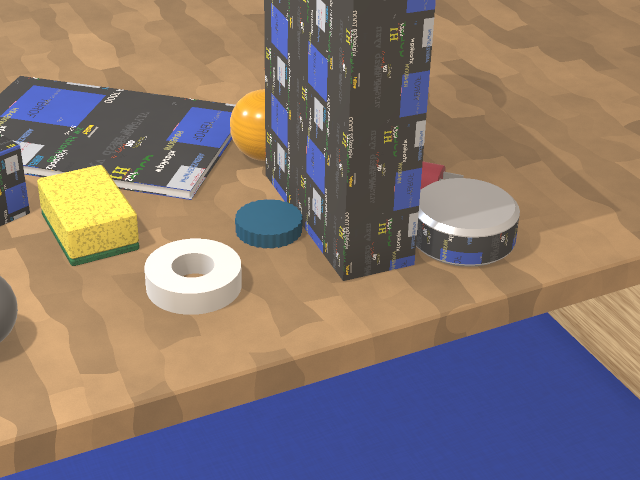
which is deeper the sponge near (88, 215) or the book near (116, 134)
book

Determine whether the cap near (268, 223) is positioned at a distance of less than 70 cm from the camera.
Nope

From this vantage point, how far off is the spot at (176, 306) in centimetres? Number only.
81.4

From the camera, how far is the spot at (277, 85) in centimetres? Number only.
90.6

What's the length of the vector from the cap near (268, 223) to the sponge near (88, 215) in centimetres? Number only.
14.1

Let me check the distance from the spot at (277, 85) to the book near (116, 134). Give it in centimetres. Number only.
19.4

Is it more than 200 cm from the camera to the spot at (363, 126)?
Nope

